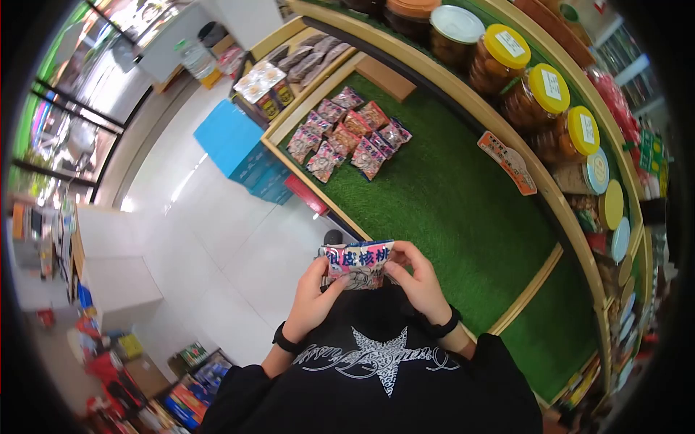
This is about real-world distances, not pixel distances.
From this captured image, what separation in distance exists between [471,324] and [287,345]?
755 mm

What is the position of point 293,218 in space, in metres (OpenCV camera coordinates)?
(-0.338, 0.037, 1.419)

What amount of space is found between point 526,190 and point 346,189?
22.06 inches

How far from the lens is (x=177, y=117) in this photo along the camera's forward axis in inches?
59.43

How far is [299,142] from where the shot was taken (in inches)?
28.55

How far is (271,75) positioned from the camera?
2.040ft

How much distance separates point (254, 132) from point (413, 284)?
77.6 cm

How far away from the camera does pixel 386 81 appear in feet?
2.270

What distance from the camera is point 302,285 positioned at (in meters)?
0.309

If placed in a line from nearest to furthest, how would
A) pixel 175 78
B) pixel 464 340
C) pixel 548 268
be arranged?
pixel 464 340 → pixel 548 268 → pixel 175 78

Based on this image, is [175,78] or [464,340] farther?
[175,78]

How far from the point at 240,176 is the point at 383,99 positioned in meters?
0.641

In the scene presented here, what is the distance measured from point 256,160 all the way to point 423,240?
72.0 centimetres

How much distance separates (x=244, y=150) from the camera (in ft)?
2.535

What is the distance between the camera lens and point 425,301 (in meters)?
0.286

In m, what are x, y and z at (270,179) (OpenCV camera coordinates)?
(-0.364, -0.160, 1.038)

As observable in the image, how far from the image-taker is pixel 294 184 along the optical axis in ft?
3.219

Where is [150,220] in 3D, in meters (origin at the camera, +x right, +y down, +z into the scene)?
(-1.891, 0.076, 1.528)

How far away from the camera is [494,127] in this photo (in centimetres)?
31.2

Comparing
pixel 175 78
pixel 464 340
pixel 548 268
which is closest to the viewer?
pixel 464 340

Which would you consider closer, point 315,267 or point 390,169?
point 315,267

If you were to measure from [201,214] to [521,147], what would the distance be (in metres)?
2.011
